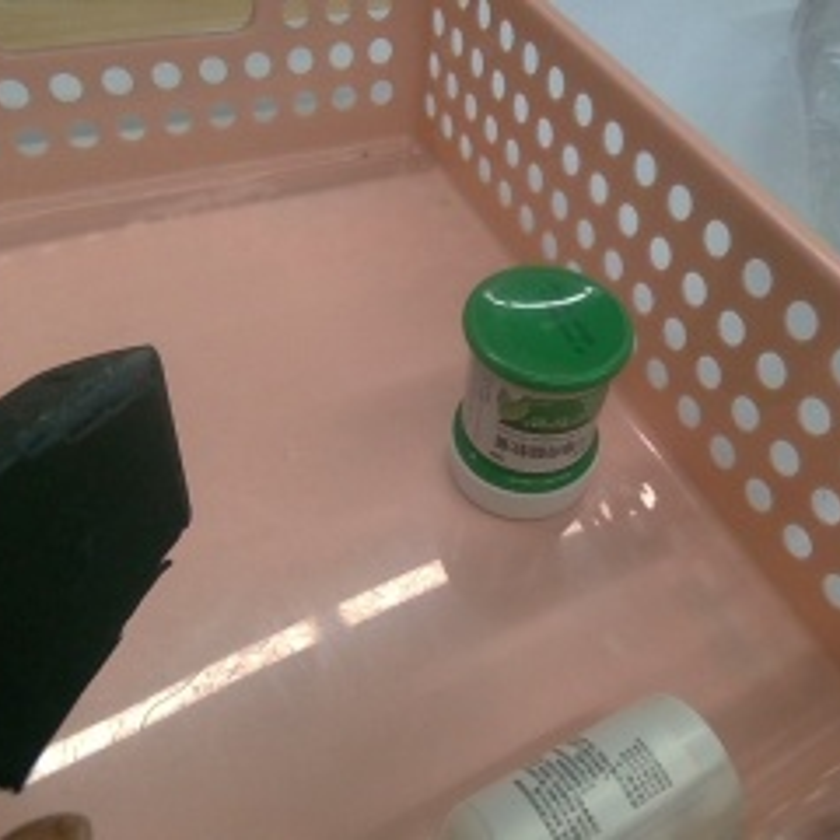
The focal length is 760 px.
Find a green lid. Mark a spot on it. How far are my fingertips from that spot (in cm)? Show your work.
Where the fingertips would meet: at (555, 387), depth ≈ 10.8 cm
Green lid: at (551, 334), depth ≈ 17.2 cm
Forward = object depth - fingertip depth = 17.2 - 10.8 = 6.4 cm
Right of the fingertips ≈ 0.2 cm
Down from the fingertips ≈ -1.5 cm
Distance = √(forward² + right² + down²) = √(6.4² + 0.2² + (-1.5)²) = 6.6 cm
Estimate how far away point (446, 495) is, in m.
0.206
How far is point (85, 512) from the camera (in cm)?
6.8
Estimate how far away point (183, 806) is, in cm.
15.2
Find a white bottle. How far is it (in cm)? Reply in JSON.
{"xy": [638, 778], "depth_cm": 13.7}
